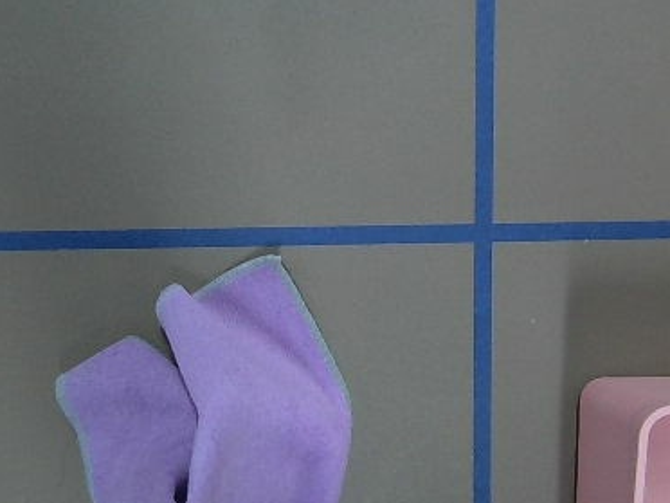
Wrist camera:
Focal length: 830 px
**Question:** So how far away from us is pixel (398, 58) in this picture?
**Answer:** 44.5 centimetres

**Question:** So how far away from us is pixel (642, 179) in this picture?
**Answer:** 45.5 centimetres

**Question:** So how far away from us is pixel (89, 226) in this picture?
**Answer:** 44.1 centimetres

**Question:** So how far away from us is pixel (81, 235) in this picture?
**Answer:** 44.1 centimetres

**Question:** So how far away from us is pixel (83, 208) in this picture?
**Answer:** 44.1 centimetres

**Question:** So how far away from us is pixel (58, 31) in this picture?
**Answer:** 43.5 centimetres

